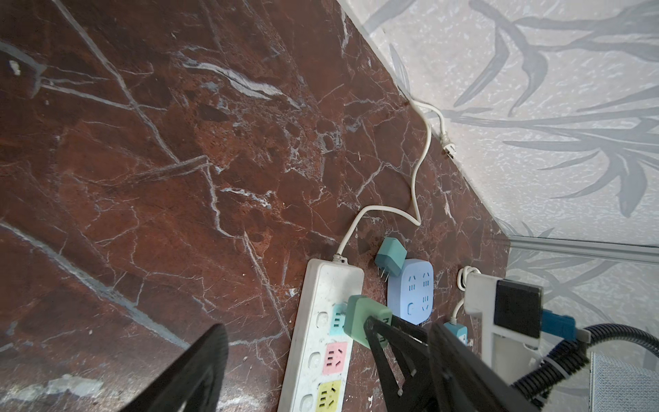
Between the surface at x=381, y=24 and the green plug at x=363, y=317, the distance is 41 cm.
The vector from the surface at x=492, y=76 to the surface at x=185, y=152 has a length of 46 cm.
In camera coordinates, the green plug at x=363, y=317 has a depth of 25 cm.
Out of the surface at x=185, y=152 and the surface at x=381, y=24, closest to the camera is the surface at x=185, y=152.
The vector from the surface at x=76, y=26 to the surface at x=223, y=111 has a length of 11 cm.
Out of the surface at x=463, y=281 and the surface at x=332, y=67, closest to the camera is the surface at x=332, y=67.
The vector from the surface at x=332, y=67 to the surface at x=463, y=281 has a length of 51 cm.
